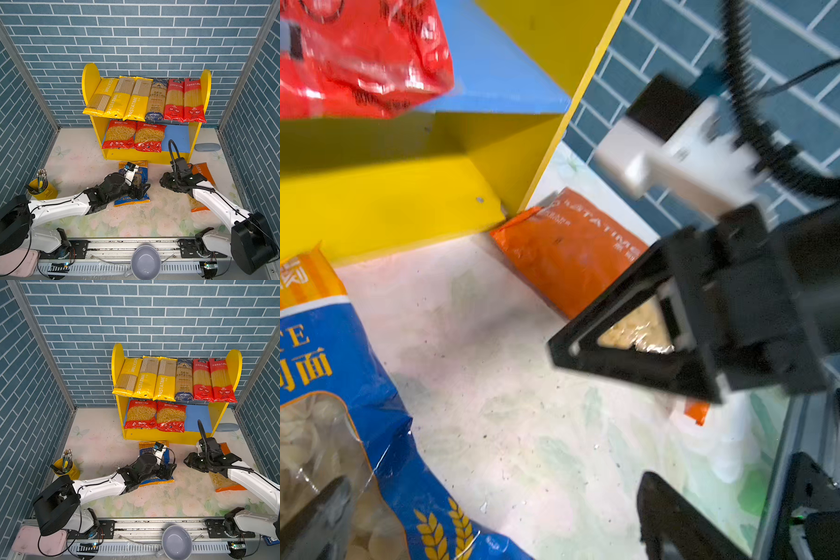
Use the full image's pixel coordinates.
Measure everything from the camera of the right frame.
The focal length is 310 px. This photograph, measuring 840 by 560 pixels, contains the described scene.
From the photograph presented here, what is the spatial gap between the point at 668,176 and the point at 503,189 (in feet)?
0.811

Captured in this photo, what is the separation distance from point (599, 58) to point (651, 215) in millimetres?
364

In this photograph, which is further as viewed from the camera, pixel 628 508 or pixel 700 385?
pixel 628 508

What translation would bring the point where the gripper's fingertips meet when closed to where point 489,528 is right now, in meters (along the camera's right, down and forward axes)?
(-0.027, 0.101, 0.111)

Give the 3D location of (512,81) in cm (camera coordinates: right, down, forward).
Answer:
(-4.2, -15.1, 26.5)

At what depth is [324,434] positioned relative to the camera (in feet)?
0.435

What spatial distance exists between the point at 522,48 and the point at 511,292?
222 millimetres

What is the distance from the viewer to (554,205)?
1.293 feet

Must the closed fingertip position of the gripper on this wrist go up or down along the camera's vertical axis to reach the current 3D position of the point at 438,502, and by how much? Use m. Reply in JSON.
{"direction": "down", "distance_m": 0.049}

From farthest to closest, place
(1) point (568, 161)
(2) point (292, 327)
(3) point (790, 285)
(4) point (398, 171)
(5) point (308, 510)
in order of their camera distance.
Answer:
1. (1) point (568, 161)
2. (4) point (398, 171)
3. (2) point (292, 327)
4. (3) point (790, 285)
5. (5) point (308, 510)

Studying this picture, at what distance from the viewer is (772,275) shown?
12.3 centimetres

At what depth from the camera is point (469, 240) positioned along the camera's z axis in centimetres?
34.1

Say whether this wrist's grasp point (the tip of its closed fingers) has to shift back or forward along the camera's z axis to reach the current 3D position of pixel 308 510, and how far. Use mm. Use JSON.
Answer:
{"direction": "back", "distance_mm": 26}

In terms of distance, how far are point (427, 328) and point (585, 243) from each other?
0.189 m

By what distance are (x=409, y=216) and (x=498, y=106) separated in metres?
0.134

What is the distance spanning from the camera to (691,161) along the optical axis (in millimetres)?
172

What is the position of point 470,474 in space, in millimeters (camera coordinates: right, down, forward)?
(-65, 131, 210)

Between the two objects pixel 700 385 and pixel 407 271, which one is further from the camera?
pixel 407 271

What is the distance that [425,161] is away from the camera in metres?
0.356

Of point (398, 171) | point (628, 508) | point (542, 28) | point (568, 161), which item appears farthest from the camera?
point (568, 161)

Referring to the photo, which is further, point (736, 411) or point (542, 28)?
point (736, 411)

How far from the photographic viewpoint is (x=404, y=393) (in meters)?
0.215

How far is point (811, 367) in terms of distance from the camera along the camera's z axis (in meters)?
0.118

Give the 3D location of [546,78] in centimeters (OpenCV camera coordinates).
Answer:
(-1.6, -17.0, 30.4)

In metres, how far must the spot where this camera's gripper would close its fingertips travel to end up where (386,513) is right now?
0.100

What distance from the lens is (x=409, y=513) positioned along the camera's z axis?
0.141 m

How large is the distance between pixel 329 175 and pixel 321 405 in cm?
23.4
